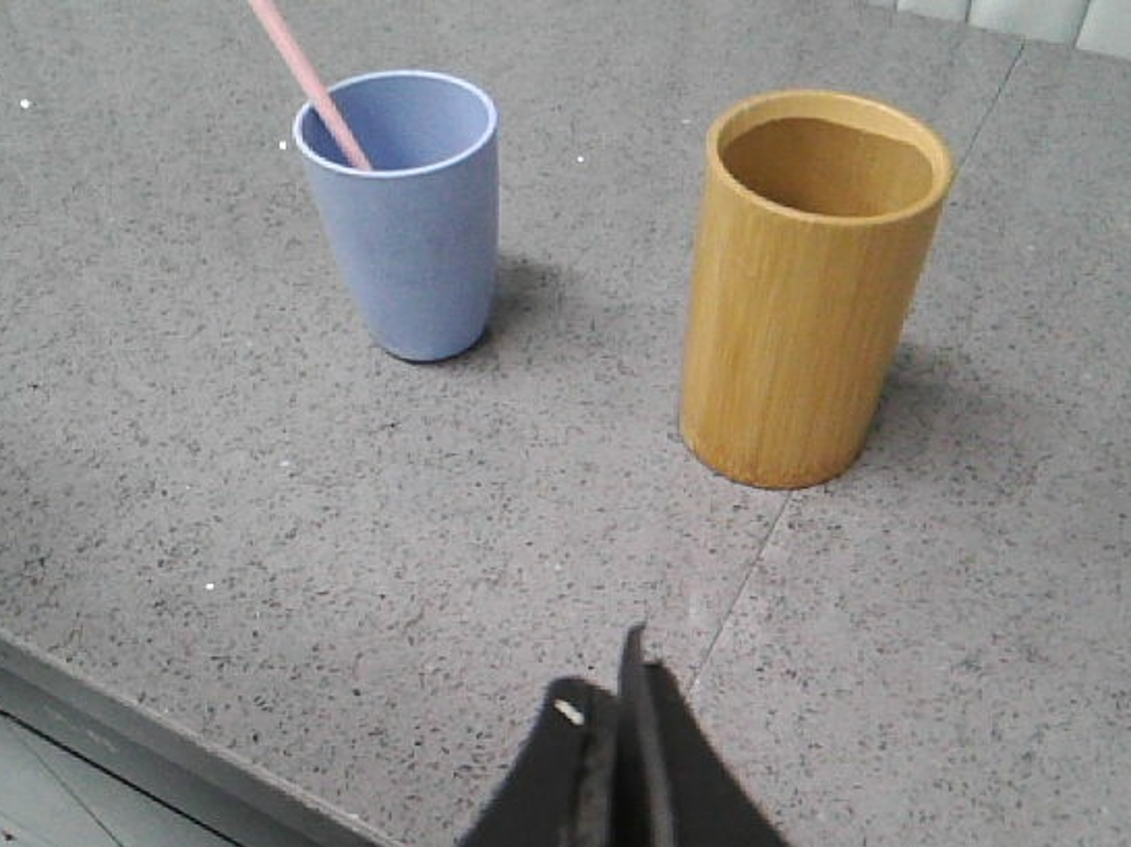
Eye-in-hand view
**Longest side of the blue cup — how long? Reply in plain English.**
In real life, the blue cup is about 0.119 meters long.

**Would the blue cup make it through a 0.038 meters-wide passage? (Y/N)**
N

